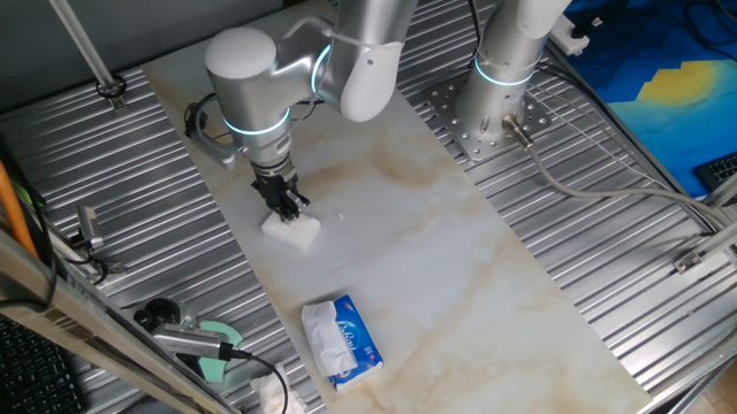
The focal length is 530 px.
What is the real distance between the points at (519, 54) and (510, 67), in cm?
3.6
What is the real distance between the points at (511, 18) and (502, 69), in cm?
12.1
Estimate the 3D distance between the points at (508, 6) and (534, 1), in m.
0.063
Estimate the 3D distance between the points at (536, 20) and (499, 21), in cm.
7.6
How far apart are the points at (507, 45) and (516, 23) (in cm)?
5.6
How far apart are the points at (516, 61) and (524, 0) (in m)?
0.155
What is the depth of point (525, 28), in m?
0.943
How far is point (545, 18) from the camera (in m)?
0.930
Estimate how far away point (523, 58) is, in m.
1.015
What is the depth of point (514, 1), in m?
0.907
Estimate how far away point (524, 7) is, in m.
0.894
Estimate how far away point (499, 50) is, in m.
1.013
